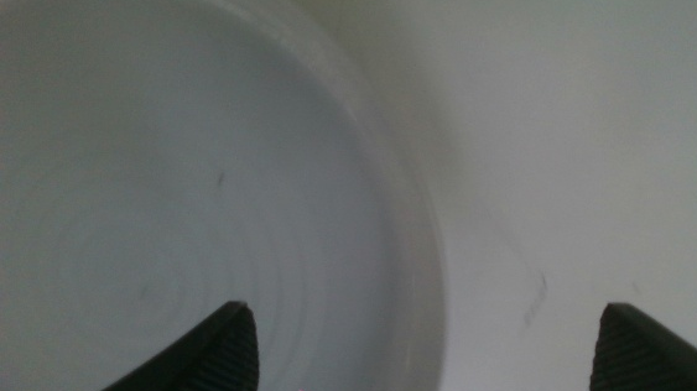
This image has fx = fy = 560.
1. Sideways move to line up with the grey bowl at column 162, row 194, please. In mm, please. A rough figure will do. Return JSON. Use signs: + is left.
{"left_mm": 72}
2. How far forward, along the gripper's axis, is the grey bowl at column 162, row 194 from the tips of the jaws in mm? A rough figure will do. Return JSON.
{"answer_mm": 48}
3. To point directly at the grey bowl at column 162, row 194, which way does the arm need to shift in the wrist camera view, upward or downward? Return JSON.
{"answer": "up"}
